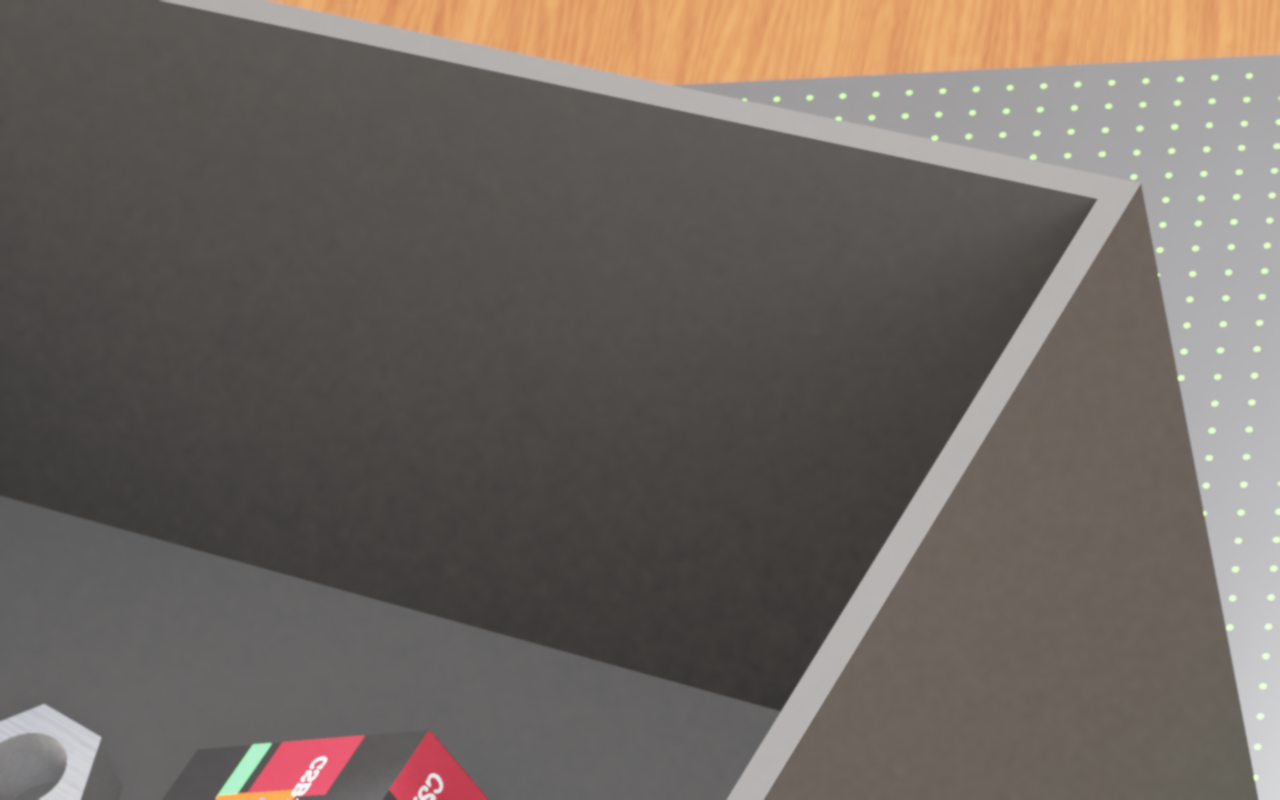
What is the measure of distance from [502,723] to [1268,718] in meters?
0.199

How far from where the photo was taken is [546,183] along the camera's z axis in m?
1.113

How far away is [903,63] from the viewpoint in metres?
2.387

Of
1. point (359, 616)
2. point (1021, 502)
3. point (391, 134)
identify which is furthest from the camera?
point (359, 616)

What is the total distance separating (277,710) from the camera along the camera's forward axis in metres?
1.267

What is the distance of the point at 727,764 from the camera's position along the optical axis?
1.221m

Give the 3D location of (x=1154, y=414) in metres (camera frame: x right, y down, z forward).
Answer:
(0.113, 0.003, 1.055)

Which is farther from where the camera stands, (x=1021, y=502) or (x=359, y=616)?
(x=359, y=616)

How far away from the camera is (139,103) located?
1.171 metres

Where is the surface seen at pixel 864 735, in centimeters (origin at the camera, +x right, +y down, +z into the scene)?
(4.5, 6.7, 95.9)

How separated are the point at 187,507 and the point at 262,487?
3.6 cm

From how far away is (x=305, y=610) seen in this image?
1.291 m

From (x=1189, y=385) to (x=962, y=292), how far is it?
230 mm

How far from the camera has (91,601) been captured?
131.1 centimetres

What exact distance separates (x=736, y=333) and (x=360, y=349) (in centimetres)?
12.5

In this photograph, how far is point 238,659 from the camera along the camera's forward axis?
4.211ft

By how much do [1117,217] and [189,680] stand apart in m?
0.365

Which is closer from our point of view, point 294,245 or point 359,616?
point 294,245

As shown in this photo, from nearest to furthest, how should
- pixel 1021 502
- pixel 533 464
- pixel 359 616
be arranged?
pixel 1021 502
pixel 533 464
pixel 359 616

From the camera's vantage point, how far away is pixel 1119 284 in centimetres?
102.3

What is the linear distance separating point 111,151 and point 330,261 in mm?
63

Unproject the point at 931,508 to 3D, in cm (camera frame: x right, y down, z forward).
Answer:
(5.9, 2.2, 96.8)

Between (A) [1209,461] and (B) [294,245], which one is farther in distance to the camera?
(A) [1209,461]
